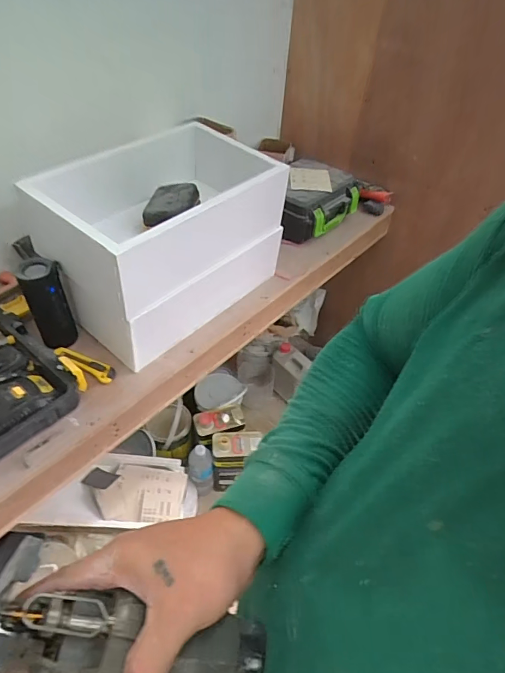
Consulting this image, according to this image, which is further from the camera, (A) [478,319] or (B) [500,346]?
(A) [478,319]

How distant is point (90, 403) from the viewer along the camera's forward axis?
31.75 inches

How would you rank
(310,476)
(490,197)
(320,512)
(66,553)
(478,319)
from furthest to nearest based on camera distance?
1. (490,197)
2. (66,553)
3. (310,476)
4. (320,512)
5. (478,319)

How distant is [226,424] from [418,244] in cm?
88.6

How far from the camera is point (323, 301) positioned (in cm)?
184.5

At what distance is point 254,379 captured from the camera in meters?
1.937

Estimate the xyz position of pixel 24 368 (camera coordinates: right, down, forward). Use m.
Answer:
(-0.419, 0.059, 0.786)

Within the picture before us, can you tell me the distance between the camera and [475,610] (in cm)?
18.4

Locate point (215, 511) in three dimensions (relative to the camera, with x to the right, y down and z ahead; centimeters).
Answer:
(-2.6, 12.2, 29.8)

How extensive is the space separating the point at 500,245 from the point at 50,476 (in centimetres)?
76.7

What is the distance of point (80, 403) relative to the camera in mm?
799

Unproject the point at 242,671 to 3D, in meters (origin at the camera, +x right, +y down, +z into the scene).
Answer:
(-0.007, 0.226, 0.289)

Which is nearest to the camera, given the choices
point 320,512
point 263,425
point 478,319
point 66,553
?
point 478,319

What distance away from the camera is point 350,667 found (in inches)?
8.78

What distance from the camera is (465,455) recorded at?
0.210 metres

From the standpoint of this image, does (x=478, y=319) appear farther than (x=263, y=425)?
No

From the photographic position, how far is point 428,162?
4.163 feet

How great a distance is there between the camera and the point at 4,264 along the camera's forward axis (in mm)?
1042

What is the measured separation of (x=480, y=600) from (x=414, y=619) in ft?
0.123

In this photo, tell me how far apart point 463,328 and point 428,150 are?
1194 mm

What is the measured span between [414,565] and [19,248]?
1.069 meters

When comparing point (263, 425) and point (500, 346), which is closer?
point (500, 346)

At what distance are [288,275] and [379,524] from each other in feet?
3.040
